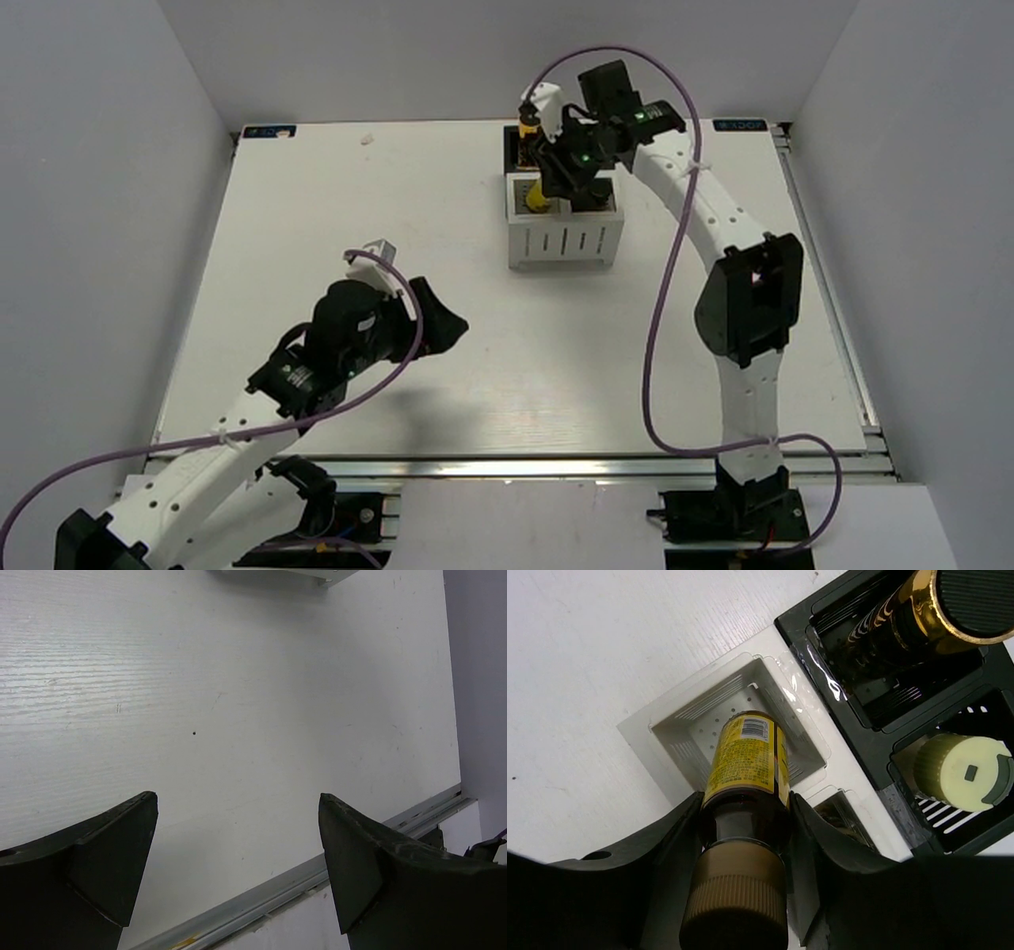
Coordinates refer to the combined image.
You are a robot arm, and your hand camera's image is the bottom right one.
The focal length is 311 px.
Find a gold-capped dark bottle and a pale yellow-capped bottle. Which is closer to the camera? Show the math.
Gold-capped dark bottle: at (919, 605), depth ≈ 12.1 cm
Pale yellow-capped bottle: at (962, 772), depth ≈ 18.5 cm
Comparison: 12.1 < 18.5
Answer: gold-capped dark bottle
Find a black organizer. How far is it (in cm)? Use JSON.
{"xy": [879, 721], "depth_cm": 18.7}
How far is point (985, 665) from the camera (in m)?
0.178
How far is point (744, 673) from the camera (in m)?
0.196
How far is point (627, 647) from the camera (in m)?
0.293
